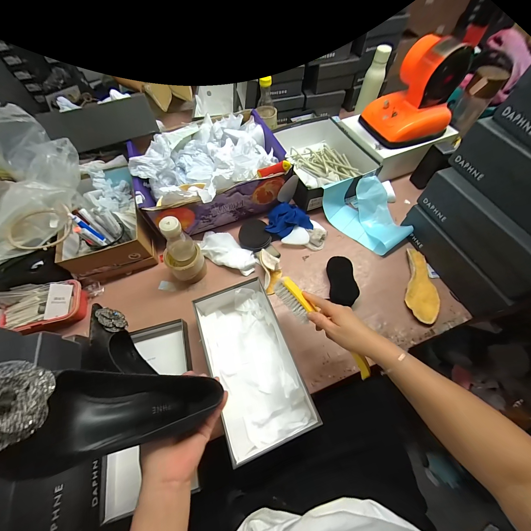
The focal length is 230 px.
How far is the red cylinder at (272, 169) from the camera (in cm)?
58.8
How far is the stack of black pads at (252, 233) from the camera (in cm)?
64.1
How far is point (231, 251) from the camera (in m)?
0.610
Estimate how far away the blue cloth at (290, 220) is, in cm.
66.3
